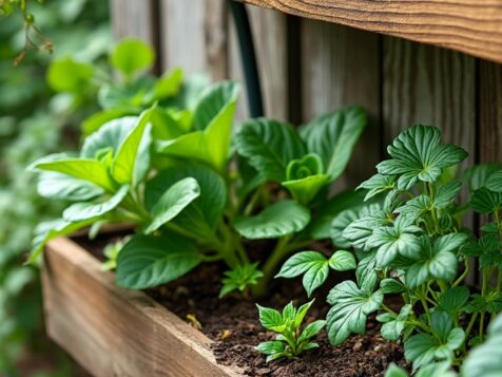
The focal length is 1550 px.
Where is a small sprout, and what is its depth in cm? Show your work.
Position in the image: (288, 332)
Edges: (256, 346), (323, 320)
Size in the image = √((323 - 256)² + (346 - 320)²) = 72 px
Real size ≈ 7.0 cm
Depth = focal length × real size / size in the image = 1550 × 7.0 / 72 = 150.7 cm
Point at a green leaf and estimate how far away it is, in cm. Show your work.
Position in the image: (420, 156)
Edges: (378, 167), (462, 149)
Size in the image = √((462 - 378)² + (167 - 149)²) = 86 px
Real size ≈ 7.9 cm
Depth = focal length × real size / size in the image = 1550 × 7.9 / 86 = 142.4 cm
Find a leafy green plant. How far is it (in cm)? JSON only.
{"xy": [440, 242], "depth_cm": 136.0}
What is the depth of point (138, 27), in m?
2.234
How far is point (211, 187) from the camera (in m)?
1.672
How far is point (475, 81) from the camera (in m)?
1.602
